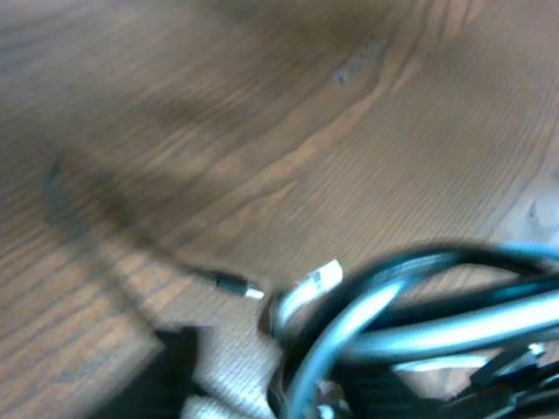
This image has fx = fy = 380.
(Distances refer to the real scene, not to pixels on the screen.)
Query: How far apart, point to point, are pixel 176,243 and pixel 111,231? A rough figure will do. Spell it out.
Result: forty-four millimetres
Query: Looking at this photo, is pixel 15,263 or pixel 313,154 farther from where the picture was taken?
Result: pixel 313,154
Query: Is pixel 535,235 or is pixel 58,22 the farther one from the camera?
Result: pixel 535,235
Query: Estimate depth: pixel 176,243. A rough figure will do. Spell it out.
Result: two hundred sixty-three millimetres
